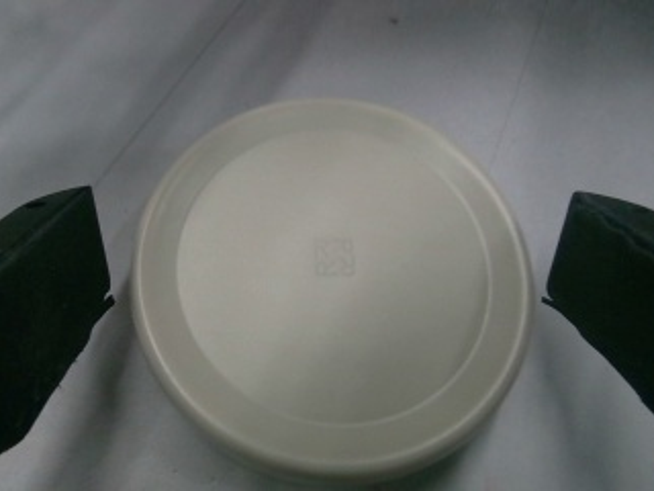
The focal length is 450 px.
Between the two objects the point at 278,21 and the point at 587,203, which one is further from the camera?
the point at 278,21

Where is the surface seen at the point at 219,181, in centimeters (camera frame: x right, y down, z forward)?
(-2.3, -1.4, 9.5)

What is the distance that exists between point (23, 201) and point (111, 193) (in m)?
0.022

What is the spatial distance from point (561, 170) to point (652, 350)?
2.89 inches

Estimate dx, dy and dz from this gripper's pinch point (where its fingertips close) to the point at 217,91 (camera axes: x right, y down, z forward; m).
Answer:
(-0.030, -0.041, 0.020)

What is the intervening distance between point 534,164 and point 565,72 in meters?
0.041

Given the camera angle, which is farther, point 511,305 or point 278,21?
point 278,21

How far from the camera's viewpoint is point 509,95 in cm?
14.1

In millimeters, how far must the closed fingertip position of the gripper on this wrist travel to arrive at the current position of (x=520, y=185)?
60

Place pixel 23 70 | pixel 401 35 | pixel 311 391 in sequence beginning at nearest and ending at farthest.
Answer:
pixel 311 391, pixel 23 70, pixel 401 35

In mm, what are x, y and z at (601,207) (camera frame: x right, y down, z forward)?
(47, -6, 79)

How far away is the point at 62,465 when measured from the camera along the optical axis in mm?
86

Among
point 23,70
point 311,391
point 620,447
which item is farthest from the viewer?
point 23,70

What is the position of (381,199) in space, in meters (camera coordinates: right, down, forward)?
(0.012, -0.010, 0.098)

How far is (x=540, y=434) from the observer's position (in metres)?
0.100

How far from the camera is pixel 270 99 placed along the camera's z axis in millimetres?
129

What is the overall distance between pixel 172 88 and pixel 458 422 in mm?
113

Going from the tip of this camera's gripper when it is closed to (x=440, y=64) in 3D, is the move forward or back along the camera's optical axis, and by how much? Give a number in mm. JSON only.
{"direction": "forward", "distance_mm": 35}

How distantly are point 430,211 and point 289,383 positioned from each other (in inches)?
1.85

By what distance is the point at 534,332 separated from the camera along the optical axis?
4.31 inches

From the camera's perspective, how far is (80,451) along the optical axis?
8.7 cm

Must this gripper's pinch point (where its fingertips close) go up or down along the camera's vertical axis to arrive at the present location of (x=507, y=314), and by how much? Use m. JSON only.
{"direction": "down", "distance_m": 0.018}

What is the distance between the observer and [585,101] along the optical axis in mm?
144

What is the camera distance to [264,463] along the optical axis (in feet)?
0.243

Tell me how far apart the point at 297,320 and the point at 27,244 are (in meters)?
0.046

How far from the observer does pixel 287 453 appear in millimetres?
74
